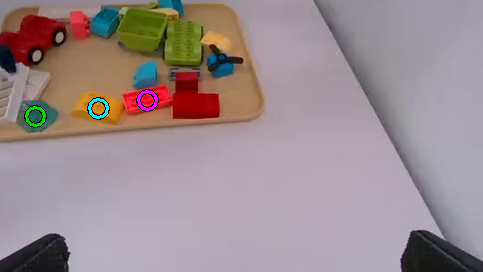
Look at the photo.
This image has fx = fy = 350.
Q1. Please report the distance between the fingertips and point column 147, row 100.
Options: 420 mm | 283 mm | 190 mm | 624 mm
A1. 420 mm

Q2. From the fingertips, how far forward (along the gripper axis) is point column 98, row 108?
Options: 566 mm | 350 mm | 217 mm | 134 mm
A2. 350 mm

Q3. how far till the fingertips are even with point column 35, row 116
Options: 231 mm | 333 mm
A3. 333 mm

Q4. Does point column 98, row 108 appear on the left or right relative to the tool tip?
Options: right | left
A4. left

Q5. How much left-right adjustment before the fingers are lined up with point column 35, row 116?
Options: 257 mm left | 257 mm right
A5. 257 mm left

